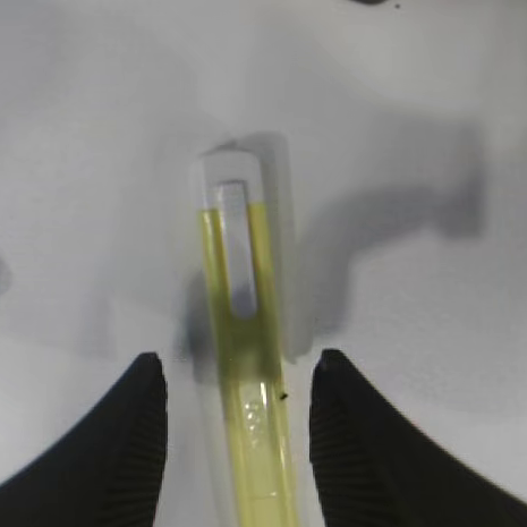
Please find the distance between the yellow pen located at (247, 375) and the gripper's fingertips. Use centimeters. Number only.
1.6
